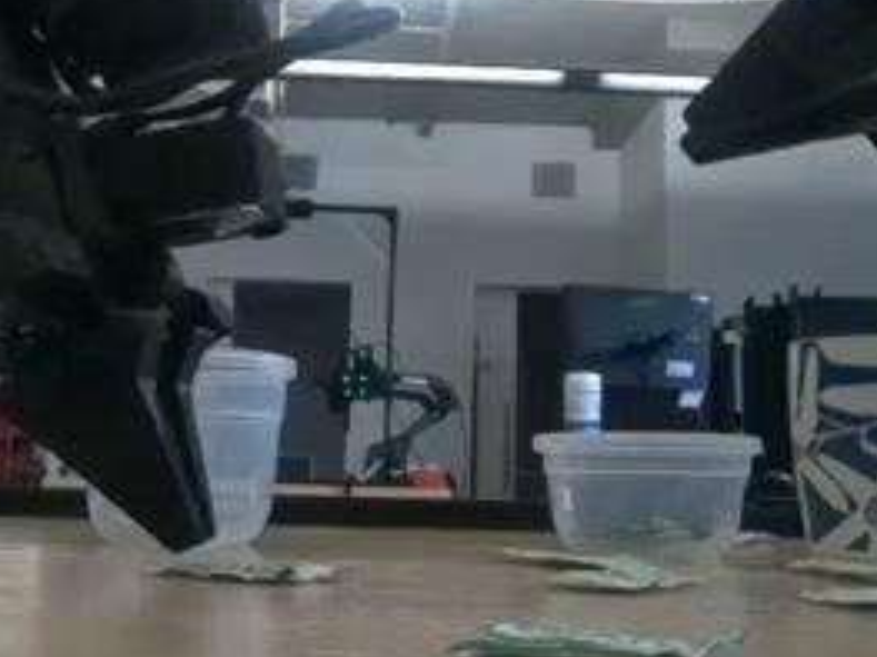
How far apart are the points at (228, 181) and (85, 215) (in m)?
0.047
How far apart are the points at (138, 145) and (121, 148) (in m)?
0.007
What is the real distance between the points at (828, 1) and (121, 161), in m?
0.227
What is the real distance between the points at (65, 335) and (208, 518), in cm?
8.2
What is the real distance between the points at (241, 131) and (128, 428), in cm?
10.3
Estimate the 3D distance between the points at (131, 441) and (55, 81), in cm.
13.2
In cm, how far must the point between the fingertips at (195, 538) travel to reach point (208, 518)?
0.9
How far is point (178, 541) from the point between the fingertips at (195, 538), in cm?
1.1
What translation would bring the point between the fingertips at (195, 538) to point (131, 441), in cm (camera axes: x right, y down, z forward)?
-1.8, -3.4, -1.5
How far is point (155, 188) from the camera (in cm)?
35.2
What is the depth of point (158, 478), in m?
0.354
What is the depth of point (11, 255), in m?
0.284
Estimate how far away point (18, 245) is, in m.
0.283
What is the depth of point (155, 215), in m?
0.351
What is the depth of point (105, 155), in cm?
35.8
